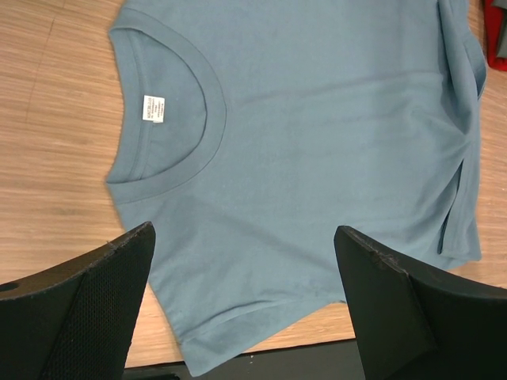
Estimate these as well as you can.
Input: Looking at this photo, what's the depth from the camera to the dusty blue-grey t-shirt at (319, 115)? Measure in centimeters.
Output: 41.1 cm.
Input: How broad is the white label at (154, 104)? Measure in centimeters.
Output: That'd be about 2.0 cm.
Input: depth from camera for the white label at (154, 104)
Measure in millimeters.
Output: The white label at (154, 104) sits about 323 mm away.
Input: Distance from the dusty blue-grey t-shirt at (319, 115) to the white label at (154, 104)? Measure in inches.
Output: 8.3 in or so.
